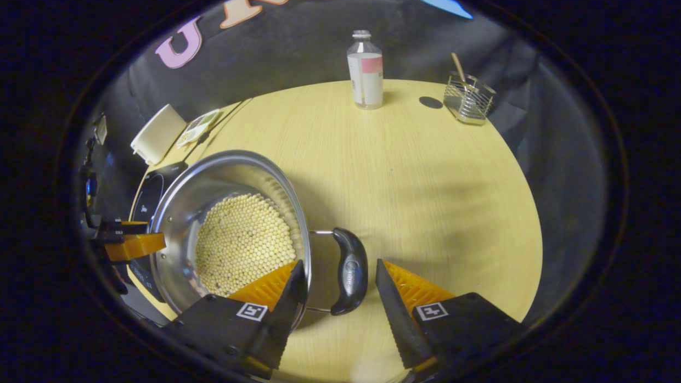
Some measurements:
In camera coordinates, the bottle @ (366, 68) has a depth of 22.9 centimeters.
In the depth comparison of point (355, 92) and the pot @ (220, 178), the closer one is the pot @ (220, 178).
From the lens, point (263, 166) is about 17.4 centimeters away.
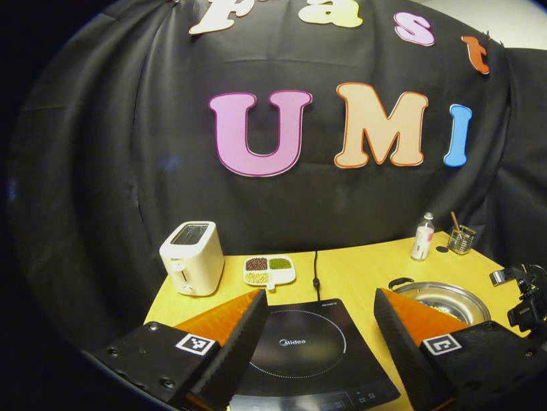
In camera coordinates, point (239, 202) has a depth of 65.1 centimeters.
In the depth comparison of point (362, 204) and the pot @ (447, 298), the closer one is the pot @ (447, 298).
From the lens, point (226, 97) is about 52.7 centimeters away.
